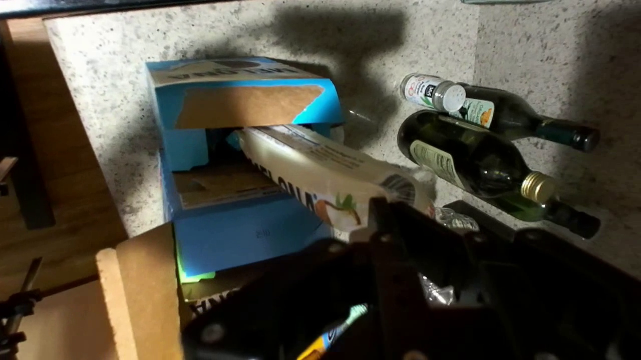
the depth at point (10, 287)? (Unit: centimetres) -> 129.2 centimetres
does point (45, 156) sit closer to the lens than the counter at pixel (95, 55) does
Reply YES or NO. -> NO
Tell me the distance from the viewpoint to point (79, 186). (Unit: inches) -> 49.9 inches
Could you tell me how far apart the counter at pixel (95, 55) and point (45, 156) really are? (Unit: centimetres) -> 101.4 centimetres
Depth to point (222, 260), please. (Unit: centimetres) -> 32.3 centimetres
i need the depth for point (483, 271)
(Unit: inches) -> 3.9 inches
